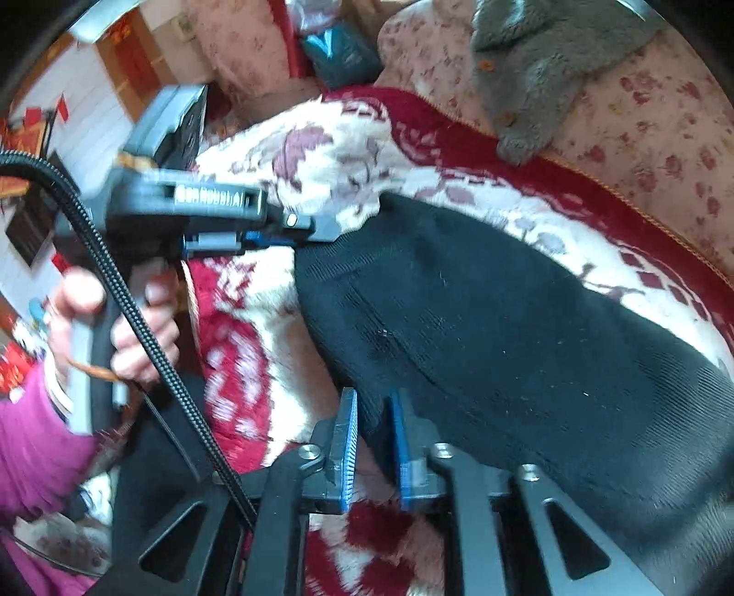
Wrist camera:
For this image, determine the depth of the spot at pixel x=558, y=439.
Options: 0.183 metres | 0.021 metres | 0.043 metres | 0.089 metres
0.089 metres
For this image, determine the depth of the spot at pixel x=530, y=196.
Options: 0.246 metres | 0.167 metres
0.246 metres
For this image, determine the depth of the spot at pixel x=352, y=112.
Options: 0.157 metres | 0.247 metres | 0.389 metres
0.389 metres
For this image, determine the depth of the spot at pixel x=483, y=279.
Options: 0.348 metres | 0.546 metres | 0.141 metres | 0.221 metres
0.141 metres
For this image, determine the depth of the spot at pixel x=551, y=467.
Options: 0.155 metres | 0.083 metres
0.083 metres
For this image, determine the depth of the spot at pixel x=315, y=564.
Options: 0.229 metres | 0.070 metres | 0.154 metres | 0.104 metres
0.104 metres
